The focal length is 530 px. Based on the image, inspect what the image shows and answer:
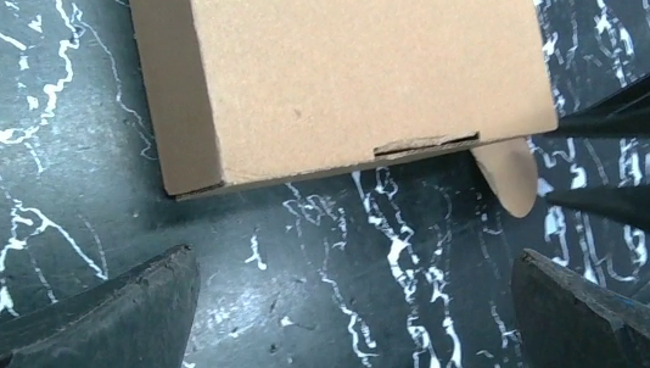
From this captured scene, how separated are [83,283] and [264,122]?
0.307ft

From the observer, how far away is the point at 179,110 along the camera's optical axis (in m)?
0.194

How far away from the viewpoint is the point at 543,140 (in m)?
0.360

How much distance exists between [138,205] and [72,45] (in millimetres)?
65

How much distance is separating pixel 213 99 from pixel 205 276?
0.087 m

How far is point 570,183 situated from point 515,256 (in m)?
0.084

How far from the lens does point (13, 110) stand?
19.6 centimetres

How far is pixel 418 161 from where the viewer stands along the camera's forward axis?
0.296 m

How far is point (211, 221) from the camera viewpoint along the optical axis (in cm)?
23.0

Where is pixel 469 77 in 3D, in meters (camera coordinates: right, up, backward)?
(0.066, 0.048, -0.237)

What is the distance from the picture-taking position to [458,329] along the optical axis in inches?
11.82

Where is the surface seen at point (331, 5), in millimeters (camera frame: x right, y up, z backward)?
(3, 67, -201)

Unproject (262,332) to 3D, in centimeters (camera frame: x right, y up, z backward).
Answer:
(-2.8, -6.6, -23.7)

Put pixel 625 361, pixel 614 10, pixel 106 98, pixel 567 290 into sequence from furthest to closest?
pixel 614 10
pixel 106 98
pixel 567 290
pixel 625 361

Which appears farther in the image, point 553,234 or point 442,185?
point 553,234

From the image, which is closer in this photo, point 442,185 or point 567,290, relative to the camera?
point 567,290

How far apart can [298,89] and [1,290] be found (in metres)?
0.125

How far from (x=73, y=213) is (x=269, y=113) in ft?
0.281

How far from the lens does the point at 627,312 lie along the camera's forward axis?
9.2cm

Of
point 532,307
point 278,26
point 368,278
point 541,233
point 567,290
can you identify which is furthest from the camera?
point 541,233

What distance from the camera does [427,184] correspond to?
11.74 inches

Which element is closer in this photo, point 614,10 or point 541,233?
point 541,233

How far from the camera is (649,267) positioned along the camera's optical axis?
0.425 metres
